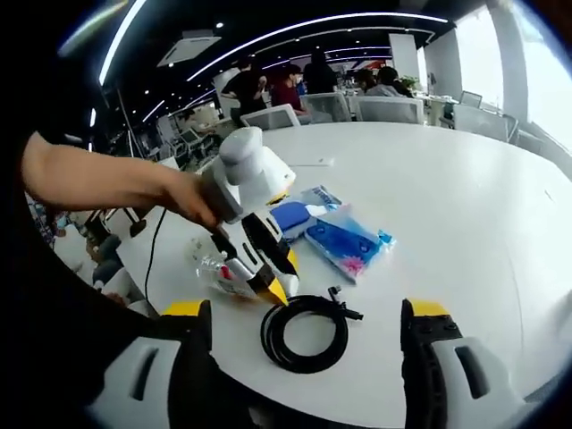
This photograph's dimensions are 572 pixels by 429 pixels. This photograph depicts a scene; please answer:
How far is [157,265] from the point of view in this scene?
39.2cm

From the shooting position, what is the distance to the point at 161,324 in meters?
0.063

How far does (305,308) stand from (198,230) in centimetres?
37.8

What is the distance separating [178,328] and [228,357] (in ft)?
0.705

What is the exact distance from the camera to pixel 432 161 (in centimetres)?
51.5

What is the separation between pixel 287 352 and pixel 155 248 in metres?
0.508

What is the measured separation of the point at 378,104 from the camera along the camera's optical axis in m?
0.942

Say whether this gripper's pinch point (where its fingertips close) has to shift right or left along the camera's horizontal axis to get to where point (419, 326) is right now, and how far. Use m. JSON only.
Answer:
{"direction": "right", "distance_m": 0.053}

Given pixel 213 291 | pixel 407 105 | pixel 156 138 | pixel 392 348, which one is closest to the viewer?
pixel 392 348

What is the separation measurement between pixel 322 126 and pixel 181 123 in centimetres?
496.5

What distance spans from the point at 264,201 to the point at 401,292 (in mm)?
231

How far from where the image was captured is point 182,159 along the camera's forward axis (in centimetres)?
356.7

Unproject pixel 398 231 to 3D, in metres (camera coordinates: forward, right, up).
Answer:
(0.325, 0.186, -0.026)

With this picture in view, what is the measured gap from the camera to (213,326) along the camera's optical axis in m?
0.252

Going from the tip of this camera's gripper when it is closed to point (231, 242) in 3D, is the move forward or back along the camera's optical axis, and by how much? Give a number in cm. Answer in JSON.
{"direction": "forward", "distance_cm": 5.6}

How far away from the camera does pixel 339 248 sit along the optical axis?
1.008 feet

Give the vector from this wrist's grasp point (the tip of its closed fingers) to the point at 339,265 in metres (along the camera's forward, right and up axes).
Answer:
(0.164, 0.051, -0.020)

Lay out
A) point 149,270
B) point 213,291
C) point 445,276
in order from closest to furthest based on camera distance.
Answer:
point 445,276, point 213,291, point 149,270

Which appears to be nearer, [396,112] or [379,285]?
[379,285]

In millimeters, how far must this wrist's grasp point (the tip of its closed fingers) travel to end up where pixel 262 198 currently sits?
94

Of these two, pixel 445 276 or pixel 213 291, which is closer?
pixel 445 276

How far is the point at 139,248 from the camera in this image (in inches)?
18.73

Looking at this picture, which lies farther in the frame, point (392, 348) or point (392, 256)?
point (392, 256)

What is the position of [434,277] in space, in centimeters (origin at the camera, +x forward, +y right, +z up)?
(23.6, 21.4, -9.4)

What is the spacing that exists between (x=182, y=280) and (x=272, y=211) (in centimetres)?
26.1

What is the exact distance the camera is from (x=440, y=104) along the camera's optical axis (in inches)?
75.10

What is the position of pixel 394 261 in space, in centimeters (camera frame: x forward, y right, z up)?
(28.1, 15.6, -7.1)
